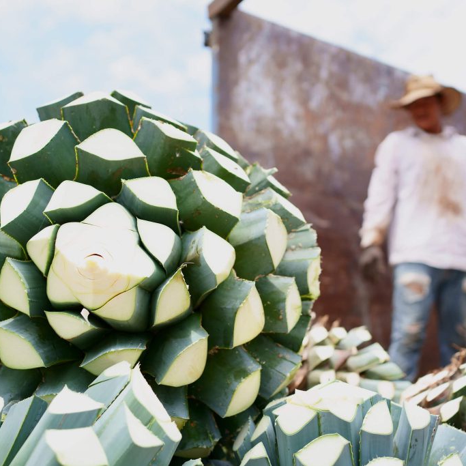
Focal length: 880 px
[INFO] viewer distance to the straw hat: 4.18 meters.
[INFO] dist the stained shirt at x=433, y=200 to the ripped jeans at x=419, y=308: 0.54 meters.
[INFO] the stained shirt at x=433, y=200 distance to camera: 4.10 meters.
